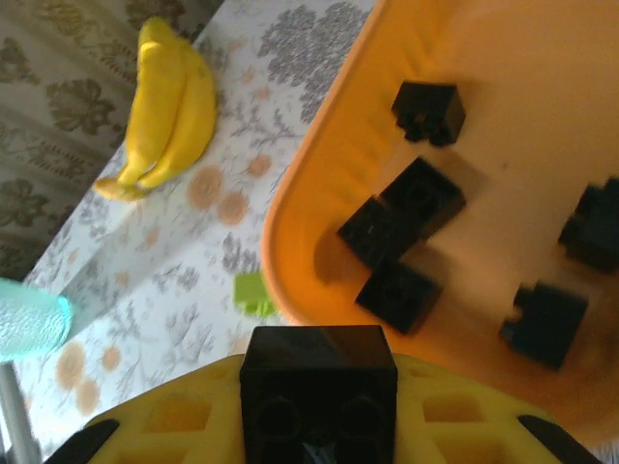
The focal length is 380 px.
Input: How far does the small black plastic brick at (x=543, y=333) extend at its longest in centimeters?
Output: ~3.0 centimetres.
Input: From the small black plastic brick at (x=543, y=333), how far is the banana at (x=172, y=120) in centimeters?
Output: ~28.2 centimetres.
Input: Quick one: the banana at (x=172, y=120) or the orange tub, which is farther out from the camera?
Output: The banana.
